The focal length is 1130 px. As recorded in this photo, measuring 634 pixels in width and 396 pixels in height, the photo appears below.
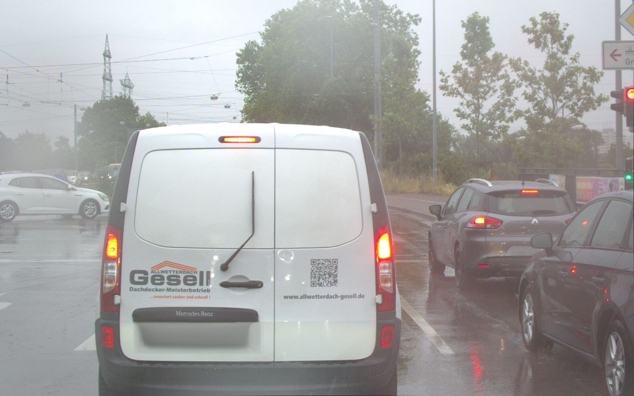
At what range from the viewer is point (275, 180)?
619 cm

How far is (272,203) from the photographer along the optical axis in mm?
6196

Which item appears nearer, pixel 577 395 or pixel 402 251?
pixel 402 251

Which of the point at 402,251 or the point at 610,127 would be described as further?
the point at 610,127

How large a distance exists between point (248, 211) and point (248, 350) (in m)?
0.76

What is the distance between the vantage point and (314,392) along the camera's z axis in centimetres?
612

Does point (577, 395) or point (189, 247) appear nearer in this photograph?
point (189, 247)

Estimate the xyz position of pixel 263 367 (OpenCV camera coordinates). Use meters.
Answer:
(-0.28, 0.93, 6.11)

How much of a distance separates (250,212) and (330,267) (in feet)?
1.74

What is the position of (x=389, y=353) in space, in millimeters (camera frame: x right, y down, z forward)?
(414, 877, 6257)

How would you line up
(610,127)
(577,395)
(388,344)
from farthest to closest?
1. (610,127)
2. (577,395)
3. (388,344)

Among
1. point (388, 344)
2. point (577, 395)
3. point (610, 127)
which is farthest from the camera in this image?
point (610, 127)

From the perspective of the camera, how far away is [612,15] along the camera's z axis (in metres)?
23.3

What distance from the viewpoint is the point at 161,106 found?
6.23m

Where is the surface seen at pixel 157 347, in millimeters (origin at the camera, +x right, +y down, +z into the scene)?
(-846, 817, 6066)

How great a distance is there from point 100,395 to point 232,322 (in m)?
0.80

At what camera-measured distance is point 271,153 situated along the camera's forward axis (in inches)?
246

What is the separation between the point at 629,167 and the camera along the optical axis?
29736 millimetres

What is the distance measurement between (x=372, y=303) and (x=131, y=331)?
1327mm

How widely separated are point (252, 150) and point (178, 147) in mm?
742

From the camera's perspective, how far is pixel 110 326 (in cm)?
618

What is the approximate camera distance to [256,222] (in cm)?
616

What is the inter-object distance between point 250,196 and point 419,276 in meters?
1.04
